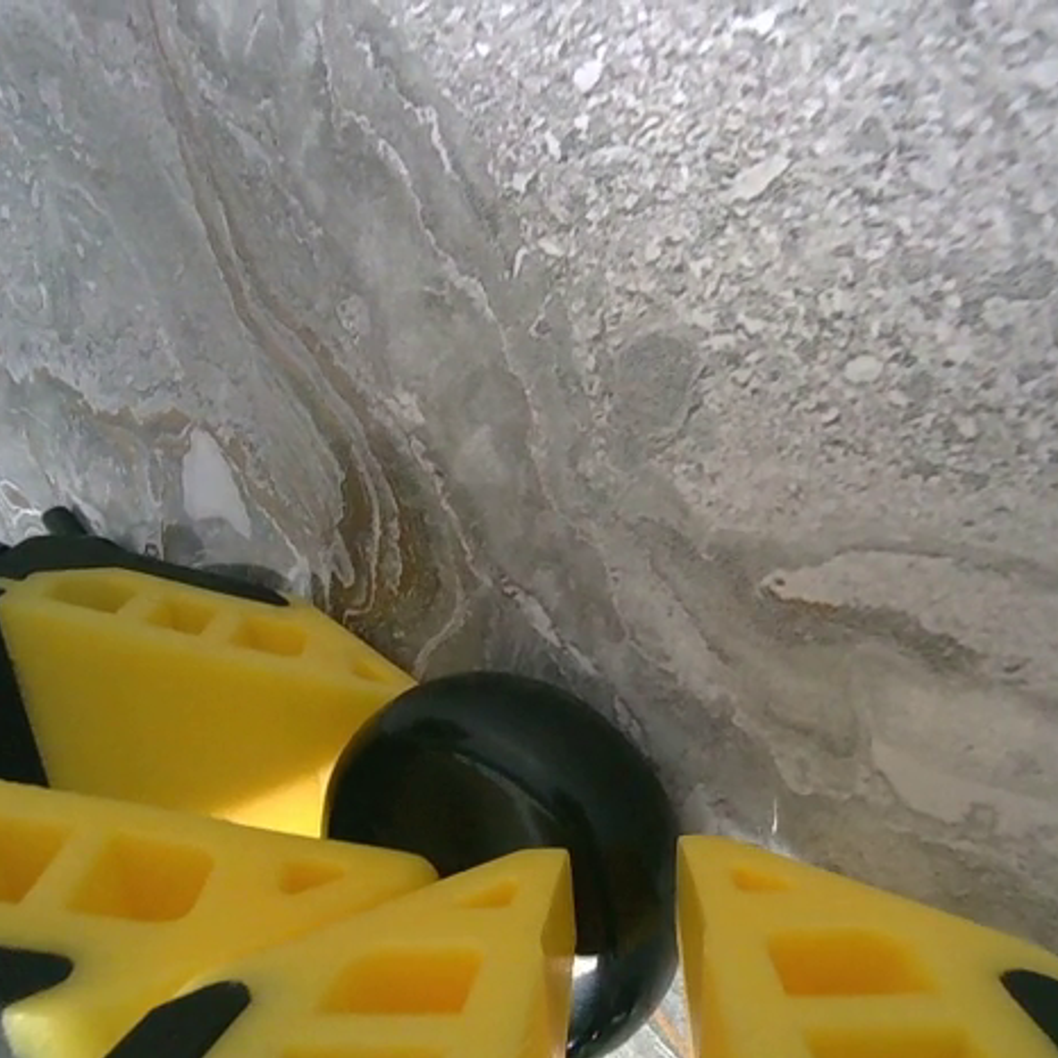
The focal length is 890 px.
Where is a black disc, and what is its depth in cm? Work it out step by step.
Position in the image: (482, 766)
Edge pixels: (391, 704), (672, 972)
Size in the image = √((672 - 391)² + (972 - 704)²) = 388 px
True size ≈ 4.5 cm
Depth = focal length × true size / size in the image = 890 × 4.5 / 388 = 10.3 cm
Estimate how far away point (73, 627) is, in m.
0.112
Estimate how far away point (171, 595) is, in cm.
12.8
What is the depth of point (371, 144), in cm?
11.2
